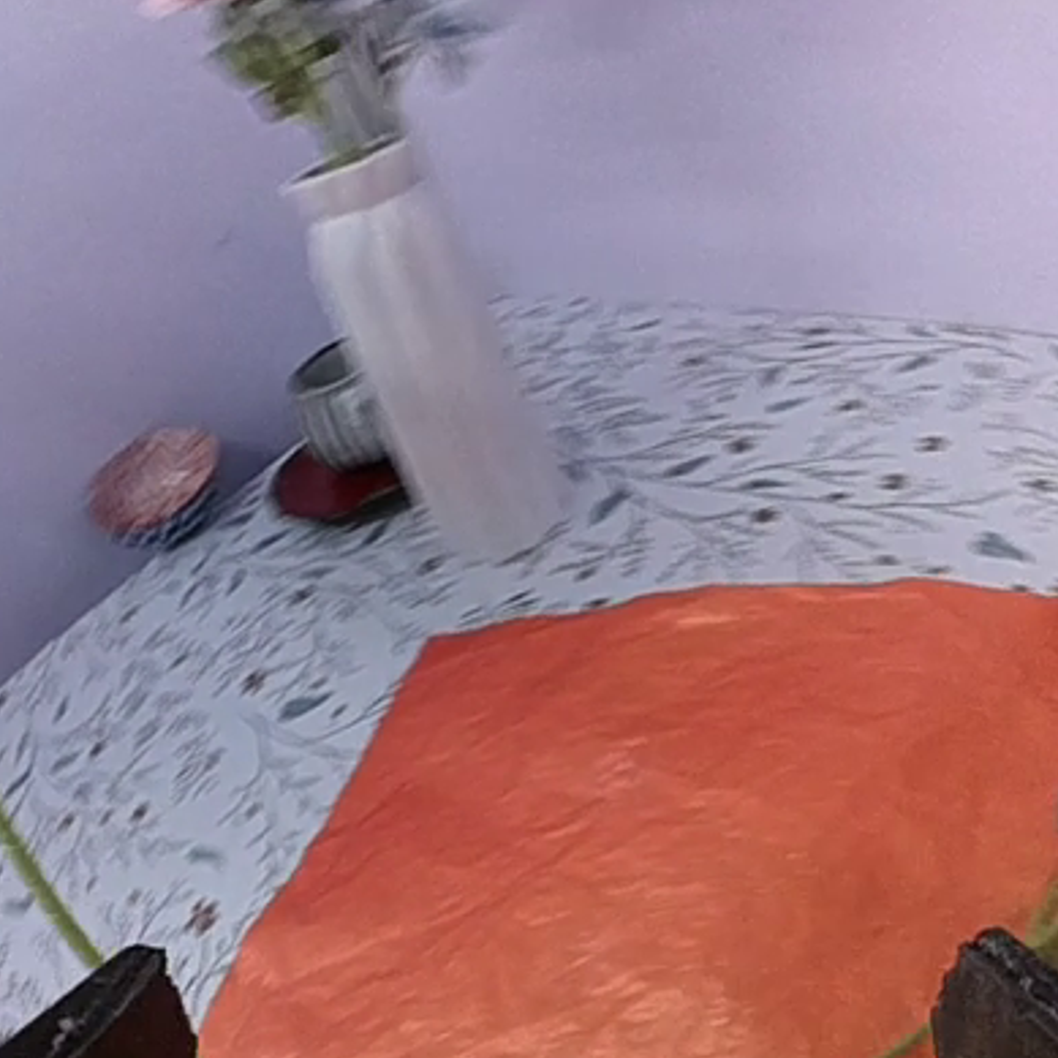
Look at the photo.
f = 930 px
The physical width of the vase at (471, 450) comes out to 73 millimetres.
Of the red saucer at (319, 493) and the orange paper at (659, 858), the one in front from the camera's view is the orange paper.
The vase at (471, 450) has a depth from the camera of 494 millimetres.
